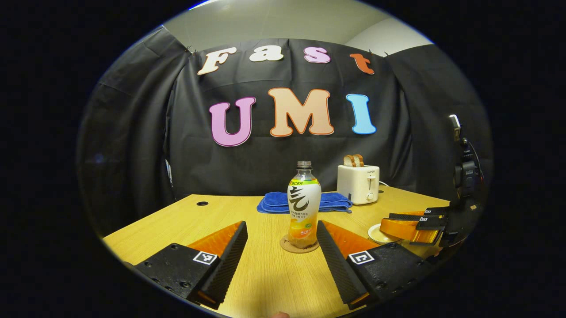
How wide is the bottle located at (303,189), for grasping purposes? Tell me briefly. About 55 mm across.
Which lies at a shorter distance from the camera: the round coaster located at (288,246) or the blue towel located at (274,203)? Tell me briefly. The round coaster is the nearer one.
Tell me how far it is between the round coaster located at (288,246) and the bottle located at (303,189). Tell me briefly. approx 163 mm
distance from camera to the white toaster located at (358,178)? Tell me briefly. About 485 mm from the camera.
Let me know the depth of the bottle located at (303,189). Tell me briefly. 232 mm, roughly.
